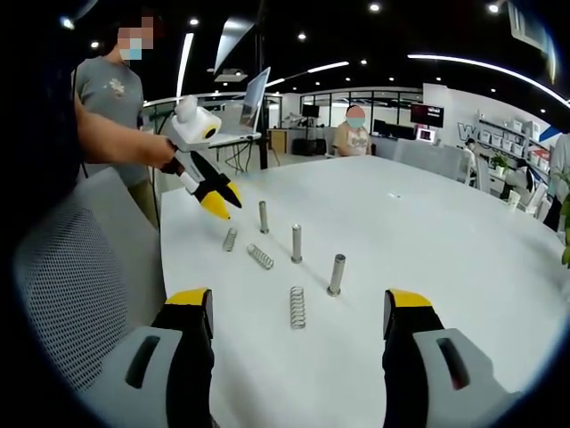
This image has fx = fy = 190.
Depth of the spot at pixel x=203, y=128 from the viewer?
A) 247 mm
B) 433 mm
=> A)
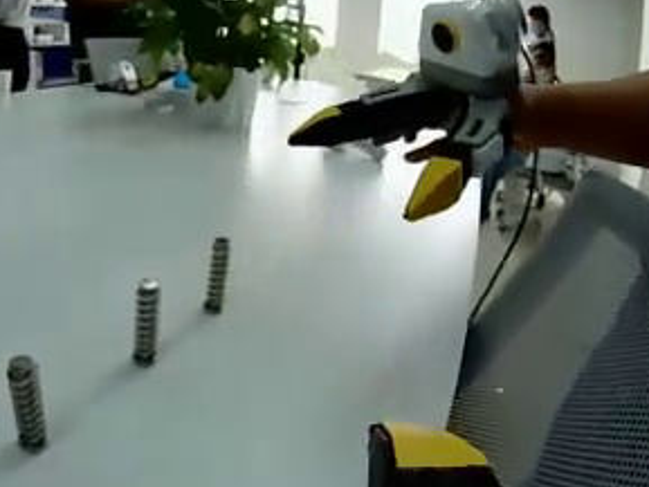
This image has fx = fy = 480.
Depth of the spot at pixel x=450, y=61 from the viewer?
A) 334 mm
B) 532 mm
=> A)
